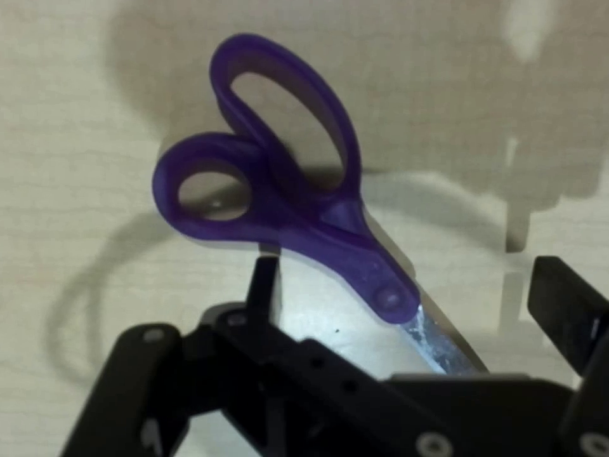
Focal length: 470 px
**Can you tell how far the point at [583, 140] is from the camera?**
About 170 mm.

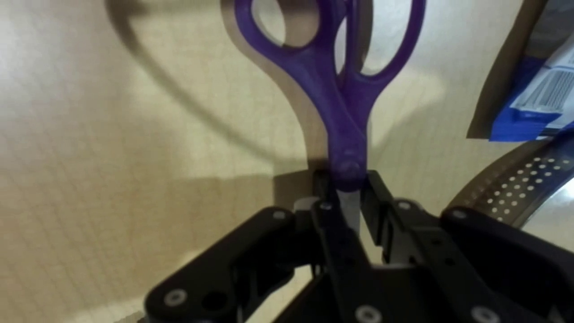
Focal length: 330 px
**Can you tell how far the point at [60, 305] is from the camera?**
About 167 mm.

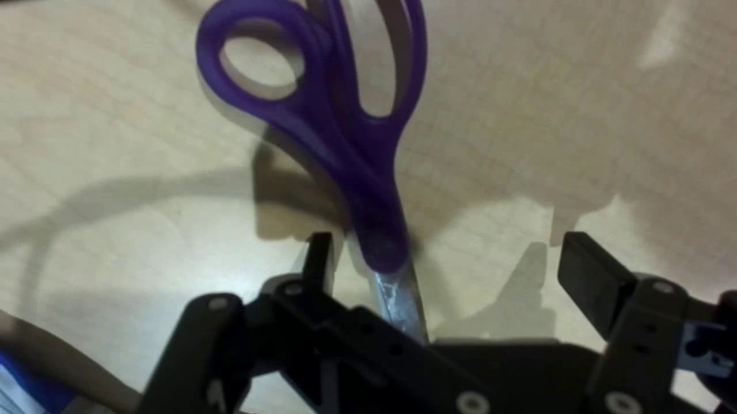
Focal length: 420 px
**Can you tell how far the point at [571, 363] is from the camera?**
About 90 mm.

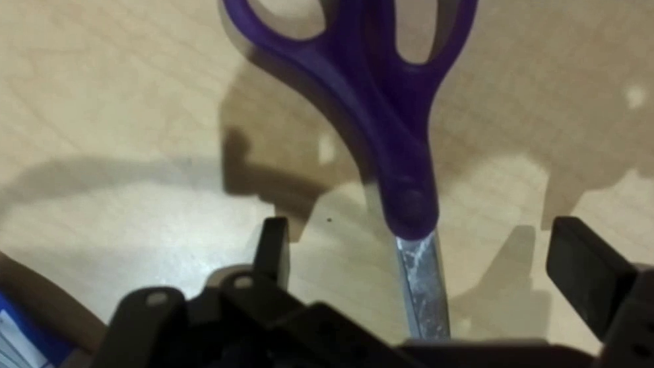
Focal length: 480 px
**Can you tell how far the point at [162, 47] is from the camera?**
About 153 mm.

